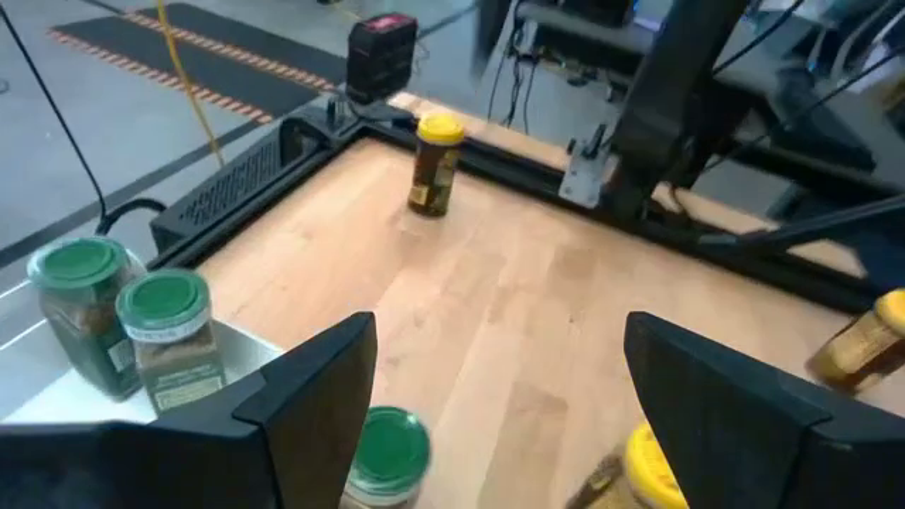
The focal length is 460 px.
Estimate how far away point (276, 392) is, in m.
0.067
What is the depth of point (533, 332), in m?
0.435
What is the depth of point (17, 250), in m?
1.384
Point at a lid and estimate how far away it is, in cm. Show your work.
Position in the image: (441, 129)
Edge pixels: (417, 129), (463, 129)
Span in the image = 463 - 417 = 46 px
Actual span ≈ 4.7 cm
Distance from the camera = focal length · actual span / span in the image = 460 · 4.7 / 46 = 47.0 cm
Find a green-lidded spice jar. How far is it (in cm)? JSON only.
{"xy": [164, 301], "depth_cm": 24.5}
